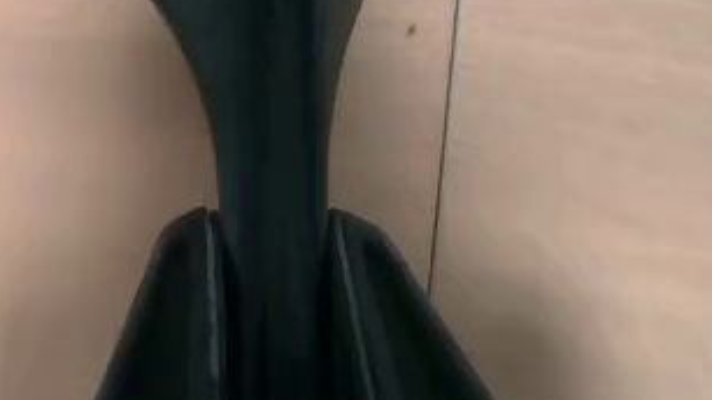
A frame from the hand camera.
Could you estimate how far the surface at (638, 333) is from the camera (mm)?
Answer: 177
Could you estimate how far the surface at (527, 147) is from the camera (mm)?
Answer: 199
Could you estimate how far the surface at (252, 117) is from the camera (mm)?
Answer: 125
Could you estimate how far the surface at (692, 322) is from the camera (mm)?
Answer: 180
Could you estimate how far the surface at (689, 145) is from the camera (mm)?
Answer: 204
